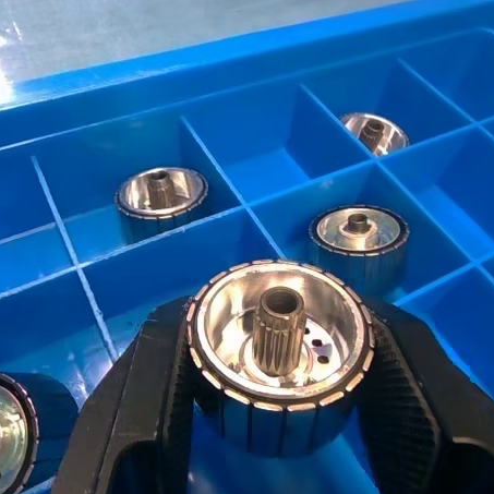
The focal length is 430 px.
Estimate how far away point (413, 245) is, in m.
0.155
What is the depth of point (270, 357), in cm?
7.7
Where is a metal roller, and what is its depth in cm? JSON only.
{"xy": [282, 363], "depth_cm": 7.7}
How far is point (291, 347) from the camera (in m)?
0.076
